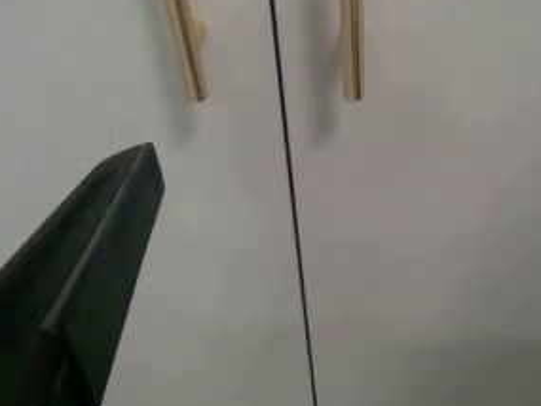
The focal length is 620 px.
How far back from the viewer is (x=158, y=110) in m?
0.344

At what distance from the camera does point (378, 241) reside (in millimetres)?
409

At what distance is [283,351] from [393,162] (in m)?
0.212

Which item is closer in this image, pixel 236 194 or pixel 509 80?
pixel 509 80

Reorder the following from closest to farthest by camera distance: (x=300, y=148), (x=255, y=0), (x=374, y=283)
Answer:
(x=255, y=0) < (x=300, y=148) < (x=374, y=283)

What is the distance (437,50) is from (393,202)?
109 mm

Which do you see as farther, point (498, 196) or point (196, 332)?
point (196, 332)

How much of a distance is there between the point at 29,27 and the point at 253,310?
247mm

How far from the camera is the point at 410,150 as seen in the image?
1.158 ft

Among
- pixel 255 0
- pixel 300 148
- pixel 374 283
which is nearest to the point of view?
pixel 255 0

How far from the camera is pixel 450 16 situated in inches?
11.56

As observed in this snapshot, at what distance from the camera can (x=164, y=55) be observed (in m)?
0.320

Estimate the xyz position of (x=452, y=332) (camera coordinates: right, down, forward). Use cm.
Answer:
(14.4, 10.2, 47.6)

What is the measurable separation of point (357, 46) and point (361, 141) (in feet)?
0.242

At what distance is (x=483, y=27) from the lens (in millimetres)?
296

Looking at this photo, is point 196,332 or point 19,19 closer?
point 19,19

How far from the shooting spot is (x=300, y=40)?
1.013ft

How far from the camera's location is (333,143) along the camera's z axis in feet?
1.158

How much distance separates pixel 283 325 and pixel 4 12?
0.285m

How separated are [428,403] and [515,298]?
0.161 m

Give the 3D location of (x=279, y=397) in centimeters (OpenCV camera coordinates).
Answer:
(1.0, 17.1, 55.4)

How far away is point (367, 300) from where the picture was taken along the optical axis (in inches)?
17.85

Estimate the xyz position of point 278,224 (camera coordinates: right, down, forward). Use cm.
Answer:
(0.6, 1.4, 40.1)
